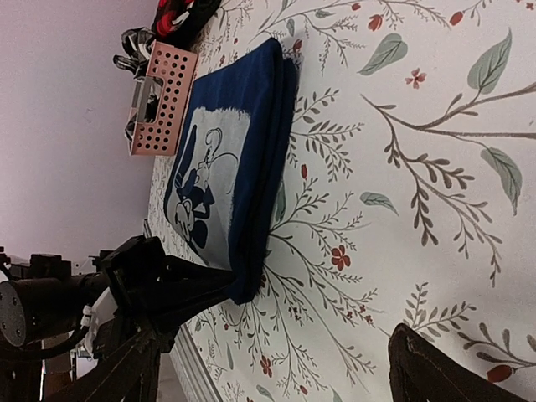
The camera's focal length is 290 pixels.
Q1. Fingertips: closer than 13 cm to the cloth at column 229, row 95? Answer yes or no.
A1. no

